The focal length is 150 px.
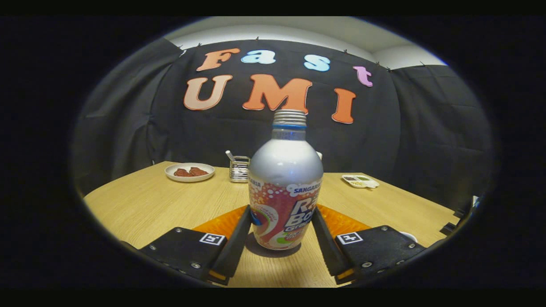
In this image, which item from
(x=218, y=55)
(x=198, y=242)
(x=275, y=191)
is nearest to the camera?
(x=198, y=242)

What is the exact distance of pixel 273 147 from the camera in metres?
0.111

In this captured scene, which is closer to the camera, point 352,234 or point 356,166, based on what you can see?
point 352,234

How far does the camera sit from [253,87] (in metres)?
0.771

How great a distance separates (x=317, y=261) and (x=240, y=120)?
805 millimetres

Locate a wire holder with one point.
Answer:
[239,168]

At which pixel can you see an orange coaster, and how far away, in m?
[344, 223], 0.097 m

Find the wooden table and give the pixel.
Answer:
(154, 205)

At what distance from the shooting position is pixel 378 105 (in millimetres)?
751

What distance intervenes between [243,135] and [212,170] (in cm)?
33.9

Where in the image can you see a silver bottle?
[285,170]

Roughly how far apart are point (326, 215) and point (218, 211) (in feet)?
0.824

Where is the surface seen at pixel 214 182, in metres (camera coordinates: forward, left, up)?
(0.462, 0.202, -0.113)

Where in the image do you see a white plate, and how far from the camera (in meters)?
[189, 172], 0.503 meters

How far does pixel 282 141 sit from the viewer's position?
0.112 meters

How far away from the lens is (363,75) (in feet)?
2.426

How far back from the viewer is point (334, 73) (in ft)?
2.463

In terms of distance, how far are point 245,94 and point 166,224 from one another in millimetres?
808

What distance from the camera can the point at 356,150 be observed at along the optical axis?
0.799 m

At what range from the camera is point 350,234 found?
2.81 inches

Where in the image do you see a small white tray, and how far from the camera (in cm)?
(360, 181), 52.6 cm

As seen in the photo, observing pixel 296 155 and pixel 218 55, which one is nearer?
pixel 296 155

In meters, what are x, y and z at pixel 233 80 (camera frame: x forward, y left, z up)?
(0.761, 0.240, 0.509)
